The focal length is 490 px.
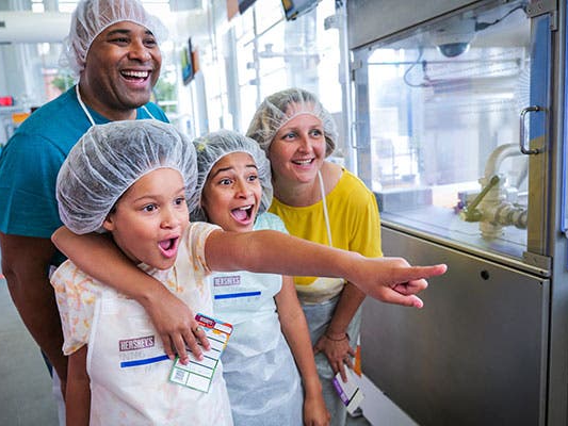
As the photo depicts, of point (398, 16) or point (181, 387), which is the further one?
point (398, 16)

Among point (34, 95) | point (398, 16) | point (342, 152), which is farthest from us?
point (34, 95)

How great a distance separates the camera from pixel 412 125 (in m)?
2.14

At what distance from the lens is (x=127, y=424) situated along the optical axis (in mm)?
965

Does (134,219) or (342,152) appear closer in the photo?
(134,219)

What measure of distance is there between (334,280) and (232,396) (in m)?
0.44

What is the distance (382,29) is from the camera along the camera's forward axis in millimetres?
1870

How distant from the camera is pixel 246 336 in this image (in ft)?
3.83

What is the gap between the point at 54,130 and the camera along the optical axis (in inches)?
47.1

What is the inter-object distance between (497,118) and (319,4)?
4.09 feet

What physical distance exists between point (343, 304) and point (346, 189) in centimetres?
33

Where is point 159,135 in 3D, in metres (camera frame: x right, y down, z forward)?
(-0.24, -0.15, 0.95)

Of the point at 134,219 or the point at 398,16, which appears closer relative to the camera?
the point at 134,219

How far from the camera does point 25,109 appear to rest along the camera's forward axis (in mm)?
9792

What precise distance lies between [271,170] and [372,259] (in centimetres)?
74

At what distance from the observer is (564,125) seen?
1.24m

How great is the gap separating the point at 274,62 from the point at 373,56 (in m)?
2.47

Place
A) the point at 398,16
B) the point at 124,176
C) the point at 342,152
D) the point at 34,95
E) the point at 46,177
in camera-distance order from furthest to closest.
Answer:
the point at 34,95 > the point at 342,152 > the point at 398,16 > the point at 46,177 > the point at 124,176

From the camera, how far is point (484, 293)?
5.05 ft

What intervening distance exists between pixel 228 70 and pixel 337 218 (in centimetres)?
474

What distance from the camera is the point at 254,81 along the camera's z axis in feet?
15.5

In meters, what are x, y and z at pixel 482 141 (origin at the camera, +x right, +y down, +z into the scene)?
(0.71, -0.26, 1.80)

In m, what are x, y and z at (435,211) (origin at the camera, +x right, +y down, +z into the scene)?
(0.63, -0.01, 2.07)
